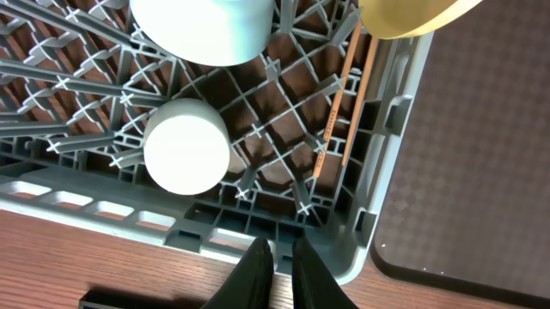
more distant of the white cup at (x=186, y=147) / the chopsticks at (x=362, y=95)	chopsticks
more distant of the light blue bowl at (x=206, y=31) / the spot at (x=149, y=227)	spot at (x=149, y=227)
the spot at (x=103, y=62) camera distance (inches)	11.7
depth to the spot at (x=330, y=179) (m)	0.317
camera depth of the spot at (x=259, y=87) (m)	0.295
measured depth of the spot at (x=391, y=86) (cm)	24.1
